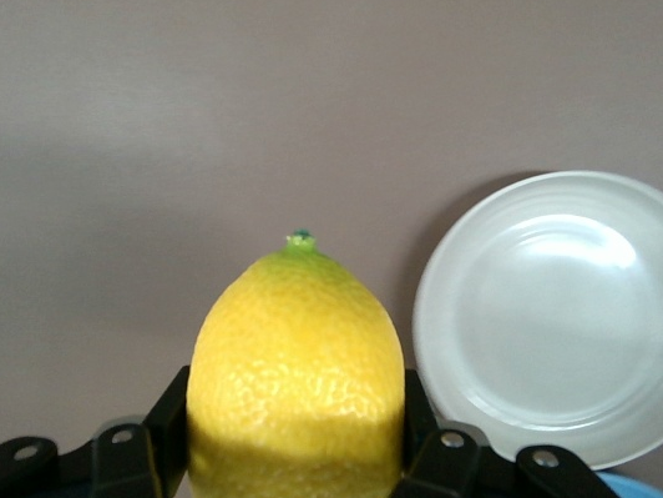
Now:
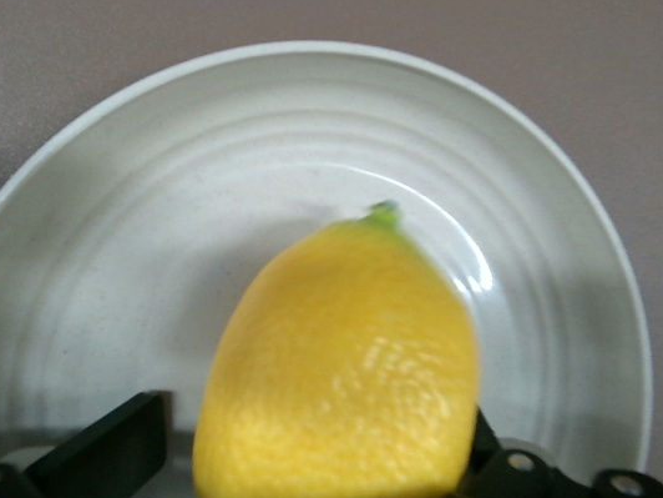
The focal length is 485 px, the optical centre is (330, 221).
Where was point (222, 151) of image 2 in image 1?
[516, 216]
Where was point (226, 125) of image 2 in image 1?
[519, 206]
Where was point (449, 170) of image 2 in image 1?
[618, 218]
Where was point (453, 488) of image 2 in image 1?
on the gripper
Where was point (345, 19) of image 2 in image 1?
[566, 146]
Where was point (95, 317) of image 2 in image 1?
[466, 281]
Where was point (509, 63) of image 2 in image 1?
[653, 157]
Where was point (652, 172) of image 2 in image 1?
out of view
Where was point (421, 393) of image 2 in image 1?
moved
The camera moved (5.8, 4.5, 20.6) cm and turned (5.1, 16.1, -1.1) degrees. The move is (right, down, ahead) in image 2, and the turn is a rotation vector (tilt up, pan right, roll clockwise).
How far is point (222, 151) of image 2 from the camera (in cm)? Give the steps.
Match in image 1: (516, 216)
Lens distortion: small
With the camera's turn undone = (516, 216) rotated by (-5.1, -16.1, 1.1) degrees = (371, 261)
Parallax in x = 371 - 222 = 149 px
Pixels from centre = 371 - 330 = 41 px
Depth = (focal length · move right - pixels from centre · move ahead) / parallax = (485 · 5.8 - 41 · 20.6) / 149 = (2813 - 844.6) / 149 = 1968.4 / 149 = 13.2 cm
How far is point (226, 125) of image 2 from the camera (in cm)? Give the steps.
Match in image 1: (519, 206)
Lens distortion: small
With the camera's turn undone = (519, 206) rotated by (-5.1, -16.1, 1.1) degrees = (374, 251)
Parallax in x = 374 - 226 = 148 px
Pixels from centre = 374 - 330 = 44 px
Depth = (focal length · move right - pixels from centre · move ahead) / parallax = (485 · 5.8 - 44 · 20.6) / 148 = (2813 - 906.4) / 148 = 1906.6 / 148 = 12.9 cm
